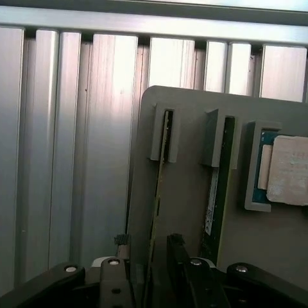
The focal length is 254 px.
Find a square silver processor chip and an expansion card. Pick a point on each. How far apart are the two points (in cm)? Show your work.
Square silver processor chip: pixel (301, 169), depth ≈ 15.9 cm
Expansion card: pixel (218, 186), depth ≈ 15.5 cm
Offset in the image plane ≈ 5.5 cm
Depth offset = 15.9 − 15.5 = 0.4 cm
Total distance = √(offset in the image plane² + depth offset²) = √(5.5² + 0.4²) = 5.5 cm
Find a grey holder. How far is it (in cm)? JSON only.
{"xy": [187, 174], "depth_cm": 17.2}
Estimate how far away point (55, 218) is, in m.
0.18
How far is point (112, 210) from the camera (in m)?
0.18
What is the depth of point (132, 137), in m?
0.18
